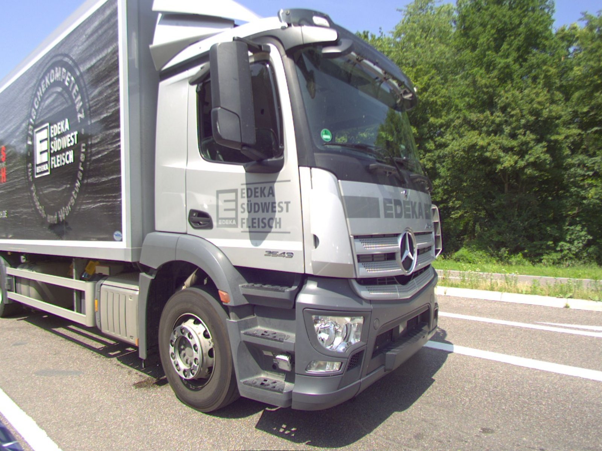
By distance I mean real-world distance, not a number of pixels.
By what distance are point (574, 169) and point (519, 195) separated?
4.88 meters

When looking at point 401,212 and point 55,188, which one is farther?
point 55,188

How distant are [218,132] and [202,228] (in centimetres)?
80

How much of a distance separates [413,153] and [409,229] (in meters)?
0.66

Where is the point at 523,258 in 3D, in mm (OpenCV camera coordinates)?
(11538, 1662, 20351)

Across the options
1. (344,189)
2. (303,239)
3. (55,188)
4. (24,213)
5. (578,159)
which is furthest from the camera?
(578,159)

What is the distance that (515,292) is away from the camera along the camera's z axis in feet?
24.9

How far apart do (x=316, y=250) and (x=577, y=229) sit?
78.6ft

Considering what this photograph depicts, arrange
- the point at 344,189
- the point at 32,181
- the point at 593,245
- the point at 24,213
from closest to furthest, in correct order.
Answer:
the point at 344,189, the point at 32,181, the point at 24,213, the point at 593,245

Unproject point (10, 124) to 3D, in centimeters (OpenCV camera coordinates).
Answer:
(-440, -149, 541)

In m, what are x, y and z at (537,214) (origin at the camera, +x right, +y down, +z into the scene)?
(13.36, -0.58, 22.20)

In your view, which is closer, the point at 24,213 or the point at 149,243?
the point at 149,243

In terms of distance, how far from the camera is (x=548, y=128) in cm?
1923

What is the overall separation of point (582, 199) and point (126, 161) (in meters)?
26.3

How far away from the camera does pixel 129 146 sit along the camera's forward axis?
330 centimetres

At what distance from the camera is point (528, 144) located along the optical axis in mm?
18872

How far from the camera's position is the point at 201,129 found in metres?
2.99

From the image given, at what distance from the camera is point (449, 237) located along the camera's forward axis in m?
3.83

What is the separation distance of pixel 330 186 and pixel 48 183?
12.5 feet

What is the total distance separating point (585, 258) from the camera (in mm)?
21611

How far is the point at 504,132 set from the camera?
20.0m

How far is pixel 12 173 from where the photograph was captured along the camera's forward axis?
523 centimetres
